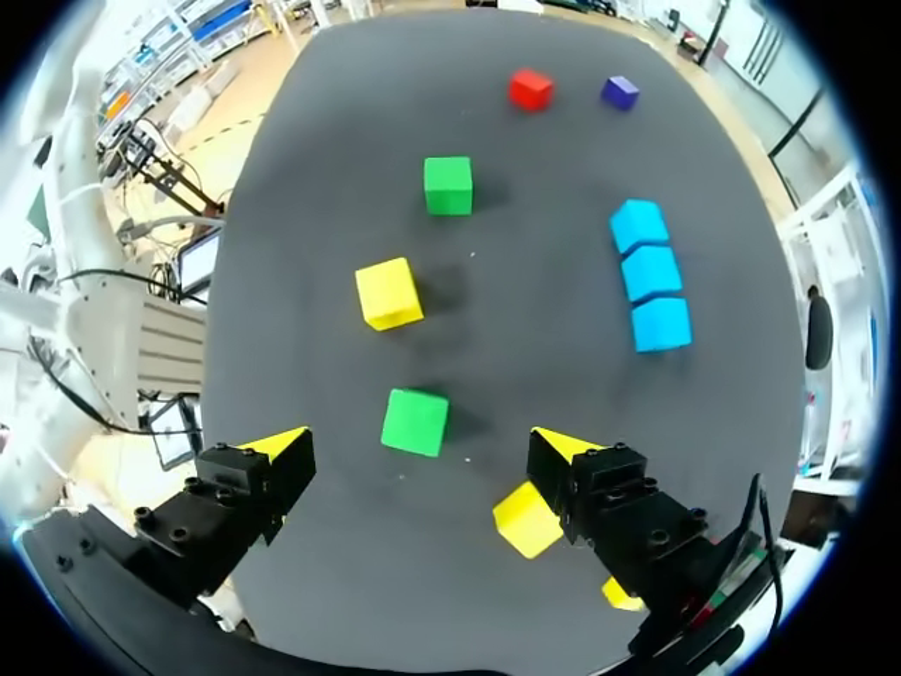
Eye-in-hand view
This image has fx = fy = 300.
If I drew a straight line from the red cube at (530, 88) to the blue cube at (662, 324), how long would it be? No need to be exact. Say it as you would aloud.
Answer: twenty-two centimetres
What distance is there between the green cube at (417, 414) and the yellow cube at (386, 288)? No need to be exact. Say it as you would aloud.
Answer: seven centimetres
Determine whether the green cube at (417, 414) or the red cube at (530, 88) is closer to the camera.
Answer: the green cube
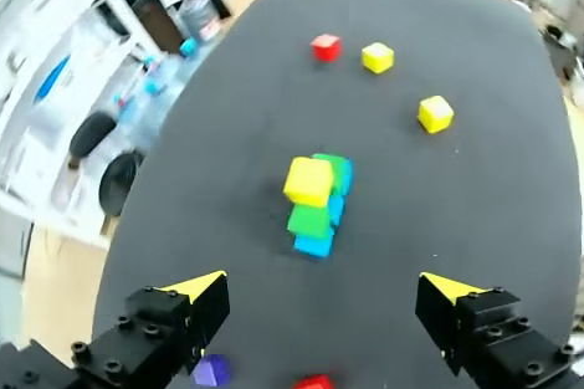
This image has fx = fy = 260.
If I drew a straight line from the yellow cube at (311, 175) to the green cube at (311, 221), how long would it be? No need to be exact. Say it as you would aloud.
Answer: four centimetres
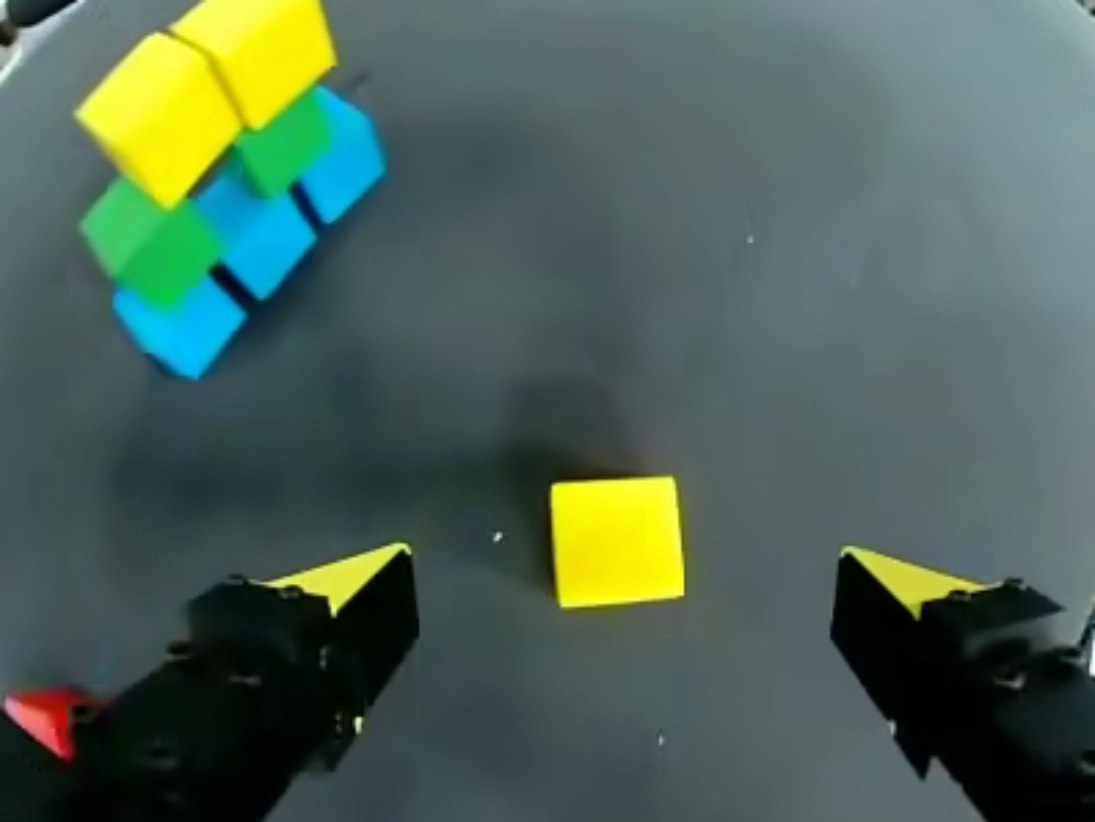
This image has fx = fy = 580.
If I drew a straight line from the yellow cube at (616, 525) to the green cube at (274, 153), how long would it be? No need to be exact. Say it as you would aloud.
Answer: fourteen centimetres
